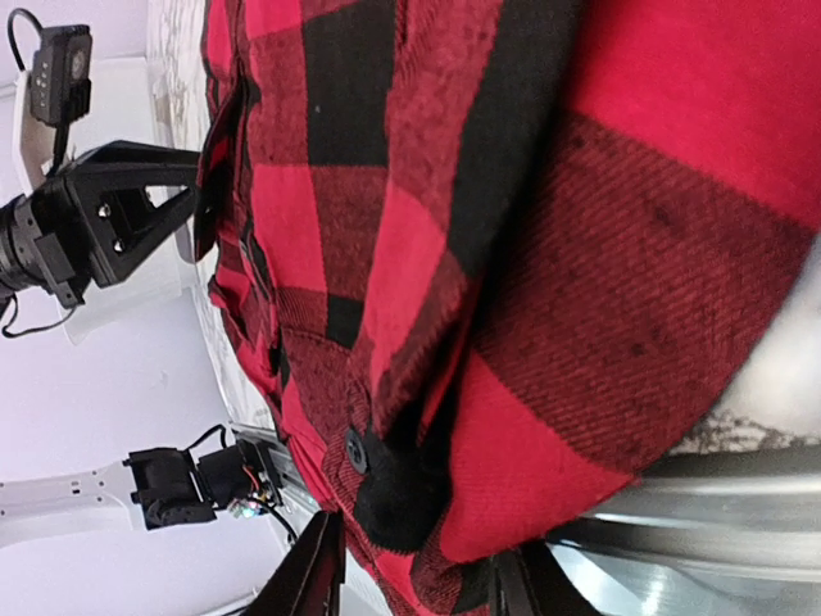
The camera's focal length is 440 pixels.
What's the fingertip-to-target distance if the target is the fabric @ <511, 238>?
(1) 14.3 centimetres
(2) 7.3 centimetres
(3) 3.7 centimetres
(2) 7.3 centimetres
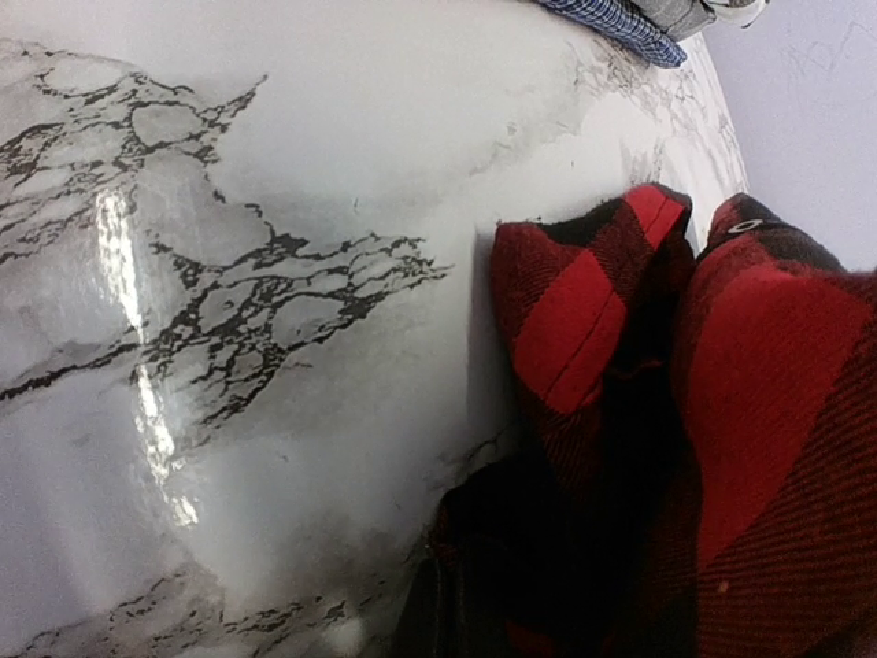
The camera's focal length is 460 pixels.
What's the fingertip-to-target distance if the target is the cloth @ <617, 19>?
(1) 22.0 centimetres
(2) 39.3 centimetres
(1) 22.0 centimetres
